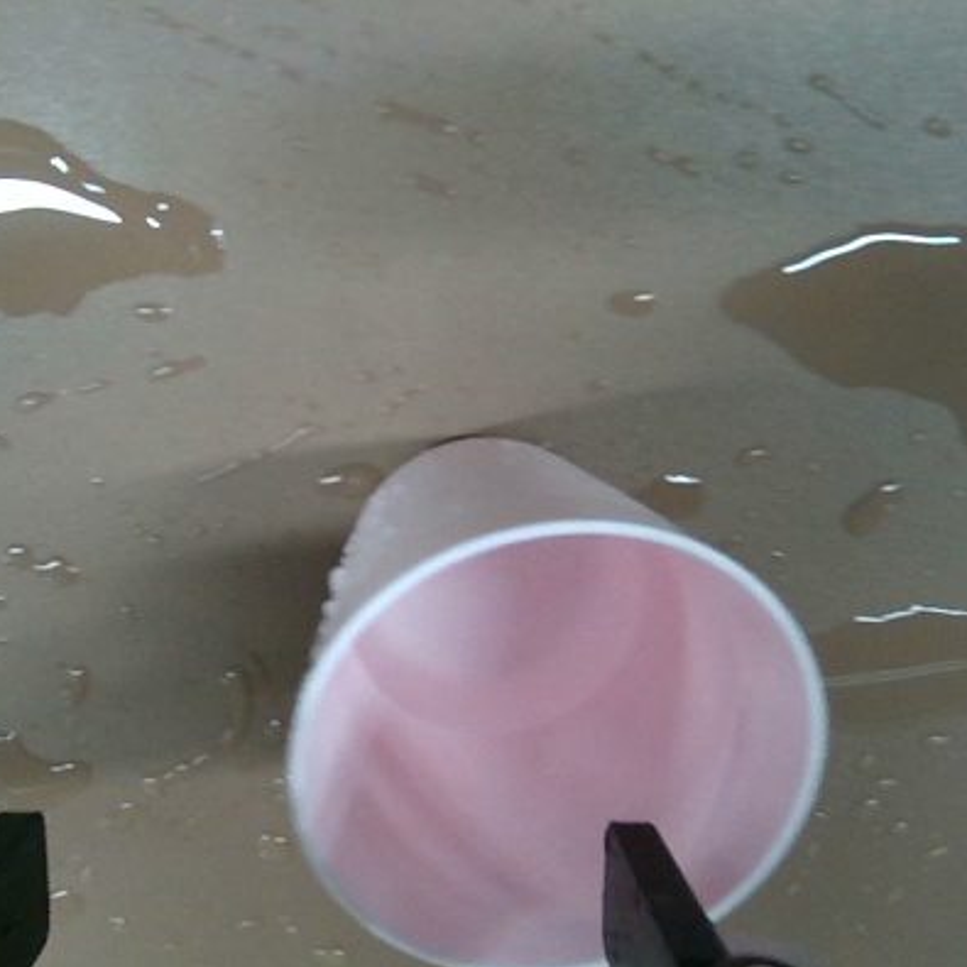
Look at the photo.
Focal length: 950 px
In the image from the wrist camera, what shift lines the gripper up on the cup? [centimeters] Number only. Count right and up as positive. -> 5, 2
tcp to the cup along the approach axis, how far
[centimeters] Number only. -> 5
